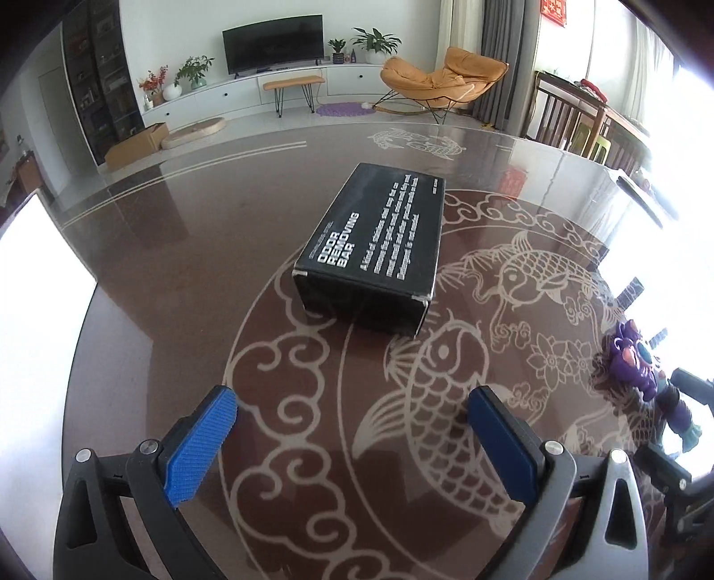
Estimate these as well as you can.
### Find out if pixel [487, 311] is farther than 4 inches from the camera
yep

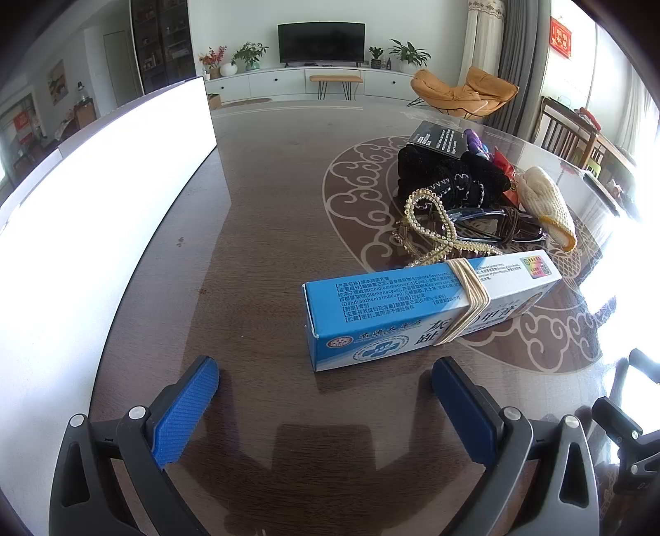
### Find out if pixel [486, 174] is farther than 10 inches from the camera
nope

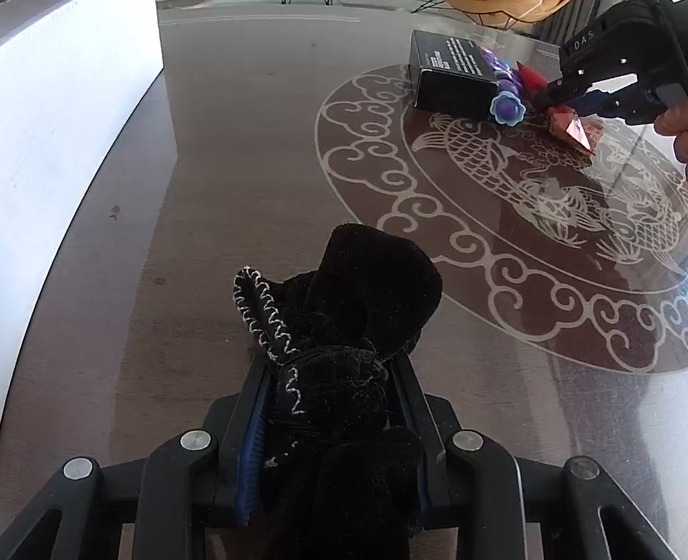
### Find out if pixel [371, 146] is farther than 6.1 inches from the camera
yep

